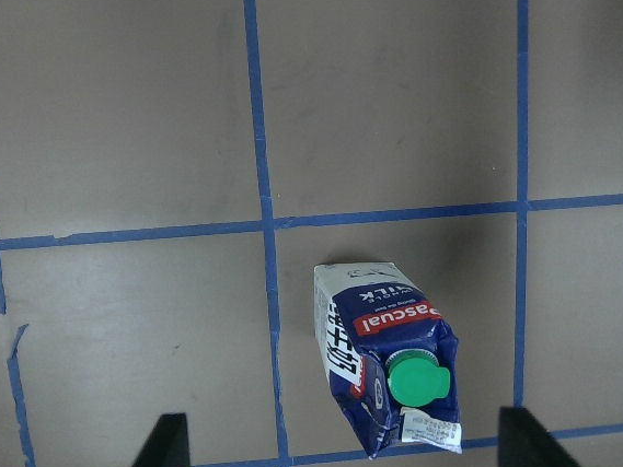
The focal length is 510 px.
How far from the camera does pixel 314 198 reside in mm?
460

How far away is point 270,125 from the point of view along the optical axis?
1.461ft

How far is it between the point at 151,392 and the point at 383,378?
11.09 inches

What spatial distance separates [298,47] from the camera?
435 millimetres

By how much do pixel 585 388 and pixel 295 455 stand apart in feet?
0.991

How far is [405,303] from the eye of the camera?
0.324m

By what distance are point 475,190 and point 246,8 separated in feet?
0.851

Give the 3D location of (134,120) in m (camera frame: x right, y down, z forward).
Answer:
(-0.153, -0.097, 0.435)

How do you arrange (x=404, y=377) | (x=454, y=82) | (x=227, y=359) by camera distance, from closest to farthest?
(x=404, y=377), (x=454, y=82), (x=227, y=359)

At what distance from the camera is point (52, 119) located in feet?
1.410

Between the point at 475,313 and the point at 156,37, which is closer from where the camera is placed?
the point at 156,37

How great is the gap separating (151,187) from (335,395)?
0.238 metres

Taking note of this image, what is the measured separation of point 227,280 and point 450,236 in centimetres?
21.3

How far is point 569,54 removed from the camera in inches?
17.87

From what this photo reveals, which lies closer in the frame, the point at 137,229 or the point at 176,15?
the point at 176,15

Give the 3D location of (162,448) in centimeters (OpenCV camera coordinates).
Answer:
(-3.6, 5.2, 12.2)

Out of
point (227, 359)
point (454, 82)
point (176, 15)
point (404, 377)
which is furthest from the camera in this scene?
point (227, 359)

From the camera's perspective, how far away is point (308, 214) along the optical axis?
46.2 centimetres

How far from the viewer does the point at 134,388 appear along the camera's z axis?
1.572 ft

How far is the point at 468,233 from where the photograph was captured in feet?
1.566

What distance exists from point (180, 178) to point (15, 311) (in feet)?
0.637

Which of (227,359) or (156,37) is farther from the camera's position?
(227,359)

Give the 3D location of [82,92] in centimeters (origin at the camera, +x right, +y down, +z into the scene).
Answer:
(-19.5, -12.0, 42.8)
